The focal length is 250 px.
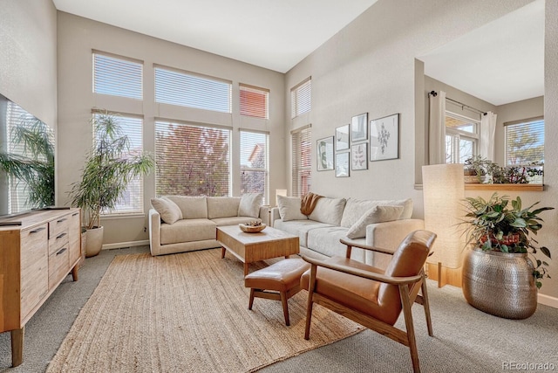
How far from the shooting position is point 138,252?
155 inches

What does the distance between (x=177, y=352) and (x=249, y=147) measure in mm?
4370

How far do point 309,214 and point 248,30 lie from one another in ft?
10.9

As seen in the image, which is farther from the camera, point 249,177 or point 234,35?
point 249,177

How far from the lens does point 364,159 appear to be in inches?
150

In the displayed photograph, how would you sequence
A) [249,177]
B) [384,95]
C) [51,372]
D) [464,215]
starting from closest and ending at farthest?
1. [51,372]
2. [464,215]
3. [384,95]
4. [249,177]

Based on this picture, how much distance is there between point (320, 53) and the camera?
4719mm

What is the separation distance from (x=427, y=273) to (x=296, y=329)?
1876 mm

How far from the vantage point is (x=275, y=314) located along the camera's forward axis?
6.63 feet

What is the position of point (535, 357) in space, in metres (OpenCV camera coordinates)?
(1.60, 1.07, 1.53)

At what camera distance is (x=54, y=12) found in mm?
3693

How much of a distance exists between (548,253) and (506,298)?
480mm

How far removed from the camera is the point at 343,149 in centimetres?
420

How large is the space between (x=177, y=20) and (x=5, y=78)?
2673 mm

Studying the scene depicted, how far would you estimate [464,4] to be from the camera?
8.62 ft

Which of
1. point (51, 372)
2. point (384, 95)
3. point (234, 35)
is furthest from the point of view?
point (234, 35)

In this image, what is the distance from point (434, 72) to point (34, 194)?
5.21m

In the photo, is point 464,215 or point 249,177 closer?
point 464,215

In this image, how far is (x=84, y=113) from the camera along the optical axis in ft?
13.2

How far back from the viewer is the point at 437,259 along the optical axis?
8.33 feet

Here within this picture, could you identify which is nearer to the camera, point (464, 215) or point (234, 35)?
point (464, 215)

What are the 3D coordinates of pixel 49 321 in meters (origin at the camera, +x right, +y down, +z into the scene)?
(-1.80, 1.05, 1.92)

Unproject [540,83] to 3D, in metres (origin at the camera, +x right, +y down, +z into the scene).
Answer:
(4.52, -1.77, 4.23)
